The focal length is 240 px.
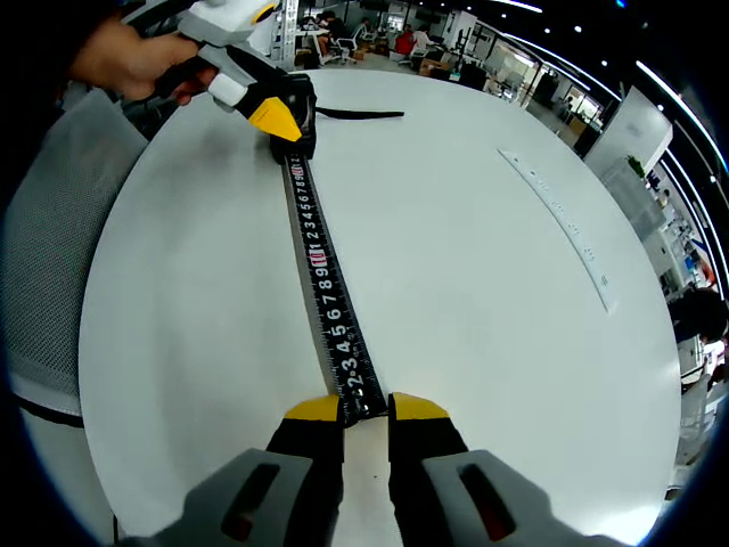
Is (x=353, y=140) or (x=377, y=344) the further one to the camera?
(x=353, y=140)

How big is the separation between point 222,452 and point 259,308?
0.320ft

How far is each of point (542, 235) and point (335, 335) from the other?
0.256 metres

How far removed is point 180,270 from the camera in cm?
14.5

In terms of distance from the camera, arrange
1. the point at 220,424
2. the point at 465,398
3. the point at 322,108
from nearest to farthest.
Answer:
the point at 220,424, the point at 465,398, the point at 322,108

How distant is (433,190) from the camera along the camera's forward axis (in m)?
0.220

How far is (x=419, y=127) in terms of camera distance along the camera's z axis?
29.4cm

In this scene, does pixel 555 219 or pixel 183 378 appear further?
pixel 555 219

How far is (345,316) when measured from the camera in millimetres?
136

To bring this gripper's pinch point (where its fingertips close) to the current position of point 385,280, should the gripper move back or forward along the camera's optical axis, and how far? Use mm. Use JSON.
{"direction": "forward", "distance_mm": 40}

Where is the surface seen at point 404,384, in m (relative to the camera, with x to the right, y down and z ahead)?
(0.022, 0.061, 0.134)

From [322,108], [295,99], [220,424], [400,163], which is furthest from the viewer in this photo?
[322,108]

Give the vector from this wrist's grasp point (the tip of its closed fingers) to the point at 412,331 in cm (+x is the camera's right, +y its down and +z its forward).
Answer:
(2.5, -3.1, 2.5)

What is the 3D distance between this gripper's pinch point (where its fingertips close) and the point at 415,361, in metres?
0.033

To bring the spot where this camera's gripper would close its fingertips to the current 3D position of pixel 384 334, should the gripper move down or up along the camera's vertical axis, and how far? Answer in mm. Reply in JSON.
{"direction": "up", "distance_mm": 30}

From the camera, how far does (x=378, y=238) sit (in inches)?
7.14

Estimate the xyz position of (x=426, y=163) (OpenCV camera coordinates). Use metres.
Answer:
(0.067, -0.135, 0.244)

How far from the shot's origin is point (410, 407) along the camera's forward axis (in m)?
0.090

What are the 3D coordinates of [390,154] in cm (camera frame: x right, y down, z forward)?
(2.5, -14.3, 24.1)

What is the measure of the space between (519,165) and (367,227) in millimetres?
310

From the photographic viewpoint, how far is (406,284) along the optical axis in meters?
0.166

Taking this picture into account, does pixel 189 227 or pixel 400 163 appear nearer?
pixel 189 227

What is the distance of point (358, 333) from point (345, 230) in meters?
0.085

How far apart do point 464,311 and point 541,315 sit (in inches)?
3.37

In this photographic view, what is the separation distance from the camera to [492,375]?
0.468 ft

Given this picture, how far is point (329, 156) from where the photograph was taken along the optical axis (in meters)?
0.225

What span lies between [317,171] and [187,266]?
0.475ft
